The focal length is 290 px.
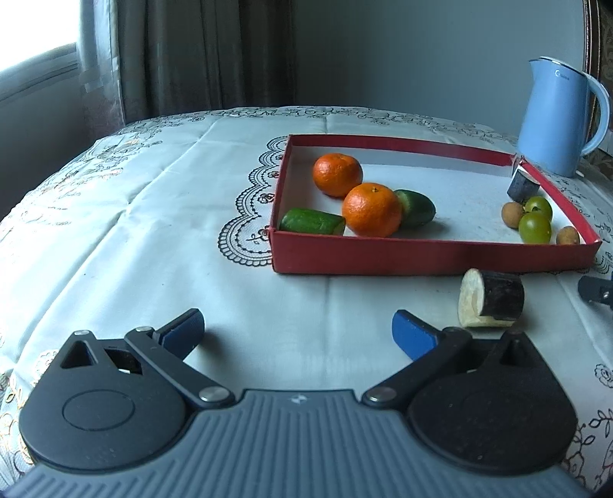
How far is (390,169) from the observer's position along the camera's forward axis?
0.301m

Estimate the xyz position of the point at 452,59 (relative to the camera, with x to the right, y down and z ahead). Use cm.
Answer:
(61.4, -73.9, 85.0)

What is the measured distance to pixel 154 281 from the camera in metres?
0.176

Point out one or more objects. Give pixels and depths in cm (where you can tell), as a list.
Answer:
- blue kettle (561, 115)
- embroidered white tablecloth (153, 238): 21.3 cm
- shallow red tray (433, 255): 16.2 cm
- dark cut chunk (522, 187): 24.5 cm

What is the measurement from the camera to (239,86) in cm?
86.1

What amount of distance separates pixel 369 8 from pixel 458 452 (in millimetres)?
1310

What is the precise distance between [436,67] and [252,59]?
29.49 inches

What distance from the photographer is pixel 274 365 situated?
0.433 feet

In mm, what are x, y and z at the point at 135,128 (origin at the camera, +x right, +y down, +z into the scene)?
(-342, -240, 491)

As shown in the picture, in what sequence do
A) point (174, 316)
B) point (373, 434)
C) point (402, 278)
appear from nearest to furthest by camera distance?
point (373, 434), point (174, 316), point (402, 278)

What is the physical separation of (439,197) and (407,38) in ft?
3.389

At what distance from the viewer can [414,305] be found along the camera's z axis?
0.160 meters

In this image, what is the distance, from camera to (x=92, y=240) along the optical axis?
0.210m

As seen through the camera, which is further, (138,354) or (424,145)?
(424,145)

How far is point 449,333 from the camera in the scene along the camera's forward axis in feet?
0.296

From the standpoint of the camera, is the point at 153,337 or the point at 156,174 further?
the point at 156,174

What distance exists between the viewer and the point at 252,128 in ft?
1.414

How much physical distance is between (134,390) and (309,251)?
124 mm
